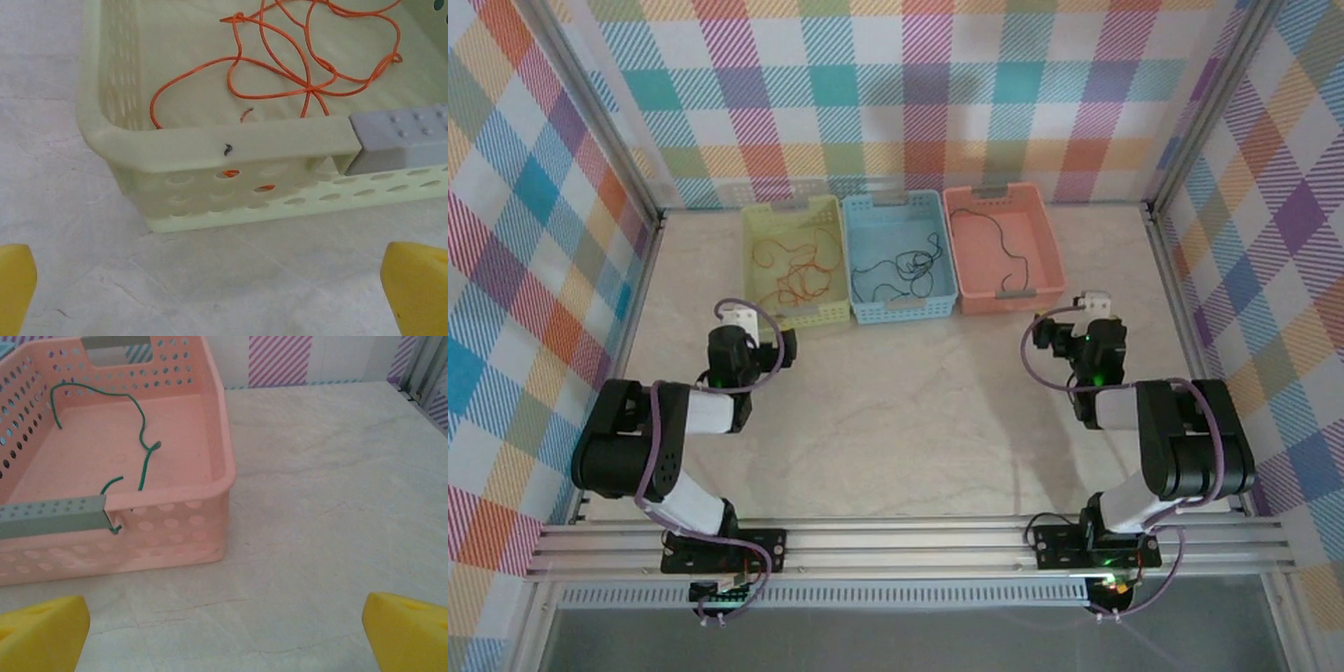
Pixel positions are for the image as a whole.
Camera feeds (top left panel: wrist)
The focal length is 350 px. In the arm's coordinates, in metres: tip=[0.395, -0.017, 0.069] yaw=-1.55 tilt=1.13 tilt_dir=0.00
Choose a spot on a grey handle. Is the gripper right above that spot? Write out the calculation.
Grey handle: pixel (422, 135)
Going straight down, the gripper lands at: (199, 306)
Offset right in the image ≈ 0.049 m
Offset up in the image ≈ 0.019 m
Image right, in the arm's axes = (cos(yaw), sin(yaw)) = (cos(-1.55), sin(-1.55)) = (0.021, -1.000)
Image up, in the arm's axes = (-sin(yaw), cos(yaw)) = (1.000, 0.021)
Move = offset right × image right + offset up × image up = 0.049 × (0.021, -1.000) + 0.019 × (1.000, 0.021) = (0.020, -0.049) m
Target = tip + move = (0.395, -0.017) + (0.020, -0.049) = (0.415, -0.066) m
Distance to move = √(0.020² + (-0.049)²) = 0.053 m
Lined up (within 0.02 m)? 0.053 ≥ 0.02, so no
